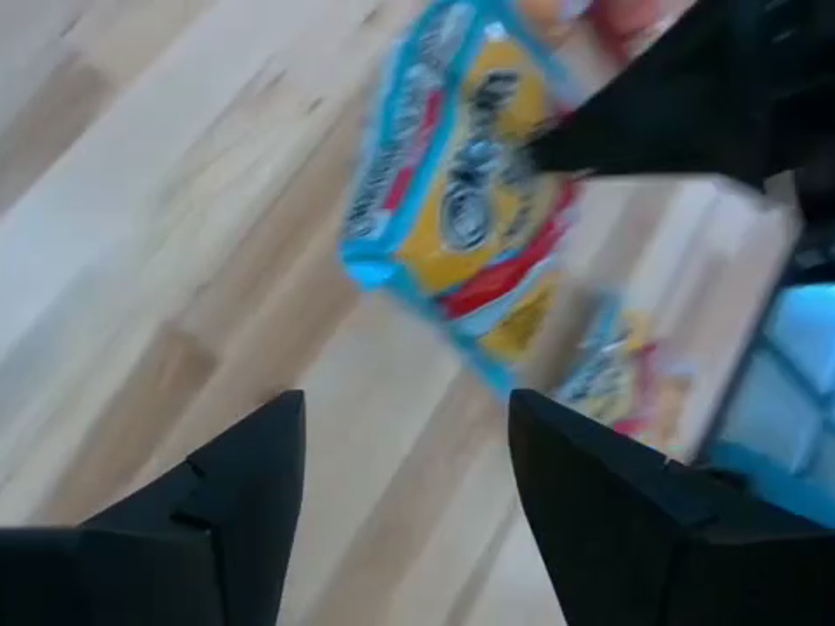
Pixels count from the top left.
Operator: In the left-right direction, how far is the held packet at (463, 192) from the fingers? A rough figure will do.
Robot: 3 cm to the right
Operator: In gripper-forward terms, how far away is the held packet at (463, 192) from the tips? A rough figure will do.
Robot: 11 cm
